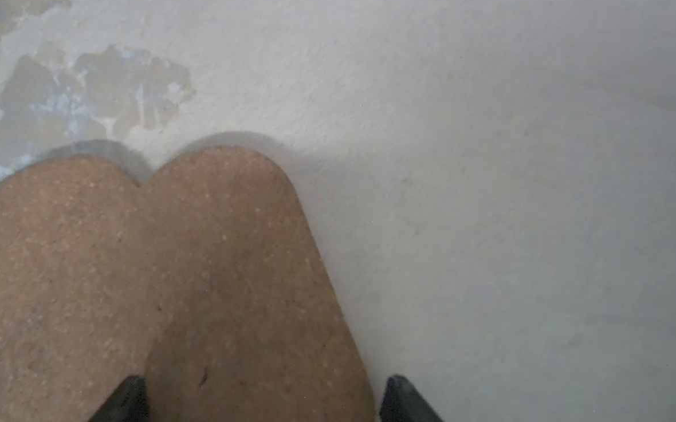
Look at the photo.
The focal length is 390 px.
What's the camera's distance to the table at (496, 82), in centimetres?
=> I'd say 12.5 cm.
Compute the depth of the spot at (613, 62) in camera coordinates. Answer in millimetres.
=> That's 131 mm.
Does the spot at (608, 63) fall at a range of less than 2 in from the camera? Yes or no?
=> no
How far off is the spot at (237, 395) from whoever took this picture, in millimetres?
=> Its depth is about 98 mm.
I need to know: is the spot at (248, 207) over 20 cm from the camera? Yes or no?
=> no
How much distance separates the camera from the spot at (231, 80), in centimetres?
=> It's about 11.3 cm away.
